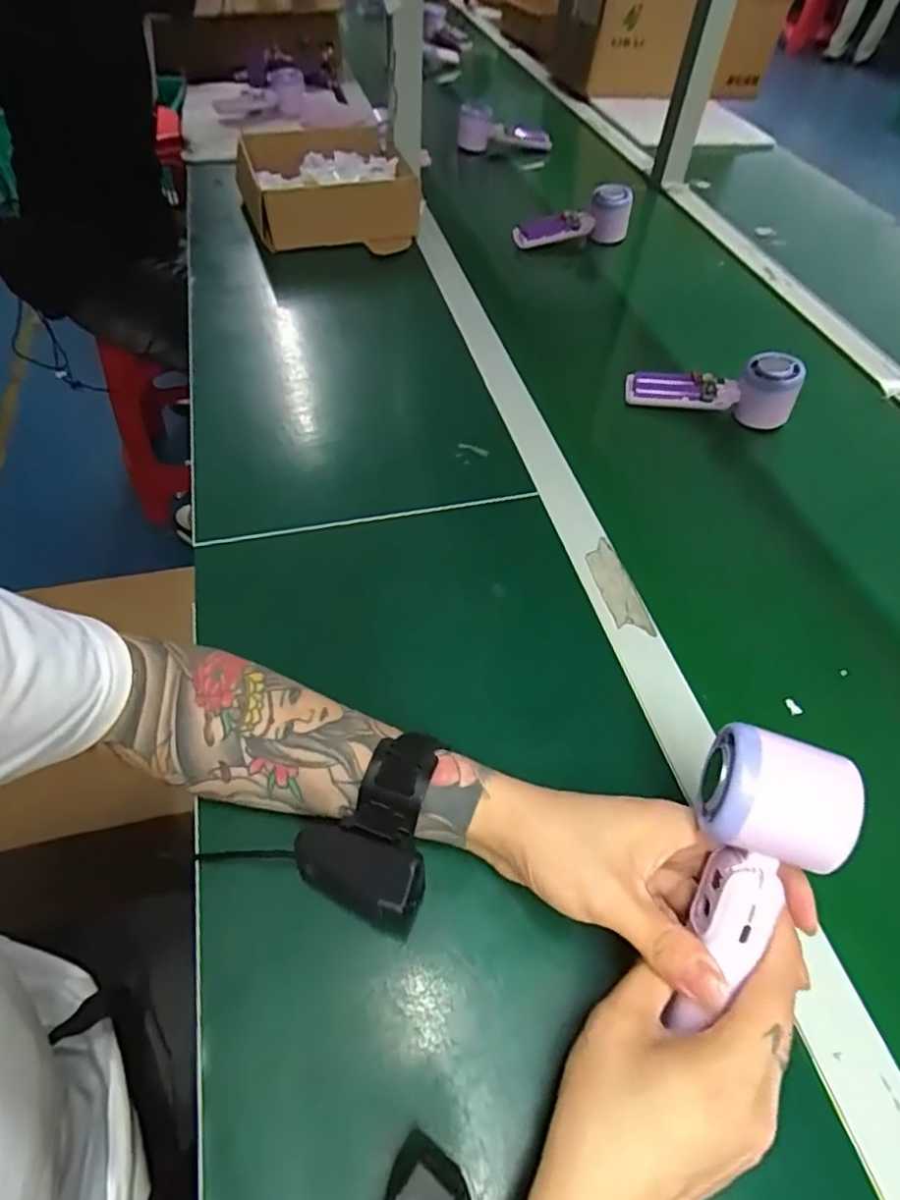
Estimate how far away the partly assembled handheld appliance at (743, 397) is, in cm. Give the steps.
Endpoints: (623, 391), (800, 391)
True size ≈ 18.1 cm
Size in the image = 800 − 623 = 177 px
Focal length ≈ 620 px
Depth = focal length × true size / size in the image = 620 × 18.1 / 177 = 63.4 cm
